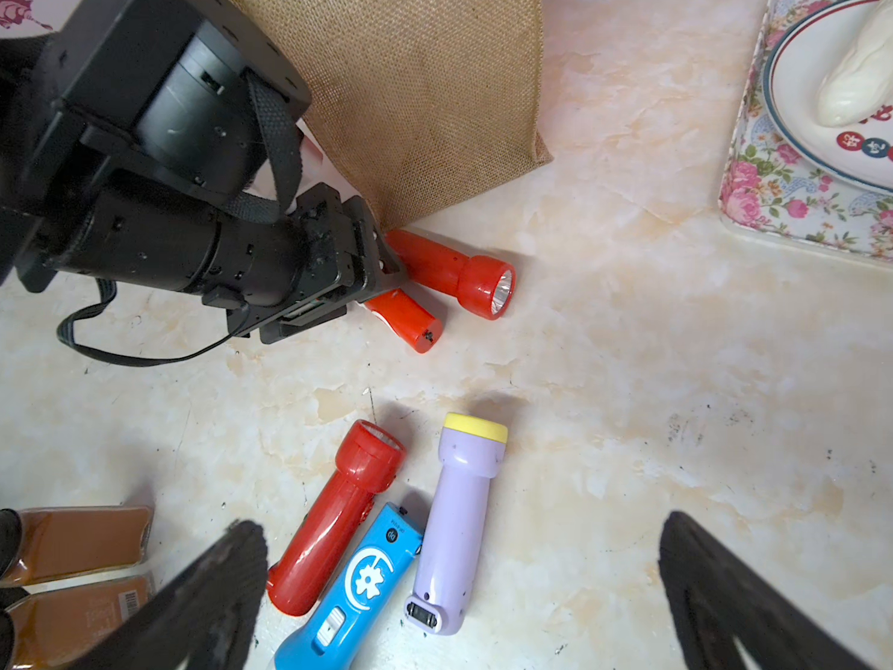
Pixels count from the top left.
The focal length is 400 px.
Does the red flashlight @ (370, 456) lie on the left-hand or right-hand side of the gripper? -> Going by the photo, left.
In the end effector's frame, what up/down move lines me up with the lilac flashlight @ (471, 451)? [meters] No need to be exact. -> You'd move 0.11 meters down.
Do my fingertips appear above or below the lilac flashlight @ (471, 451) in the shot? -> In the shot, the fingertips are below the lilac flashlight @ (471, 451).
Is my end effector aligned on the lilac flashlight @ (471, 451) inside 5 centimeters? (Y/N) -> N
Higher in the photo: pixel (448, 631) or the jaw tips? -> The jaw tips are higher in the photo.
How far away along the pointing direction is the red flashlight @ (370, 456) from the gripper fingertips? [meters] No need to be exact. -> The red flashlight @ (370, 456) is 0.15 meters ahead.
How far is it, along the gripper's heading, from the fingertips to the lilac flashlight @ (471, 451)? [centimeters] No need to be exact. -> Roughly 14 centimeters.
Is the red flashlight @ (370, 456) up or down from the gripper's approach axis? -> Go down.
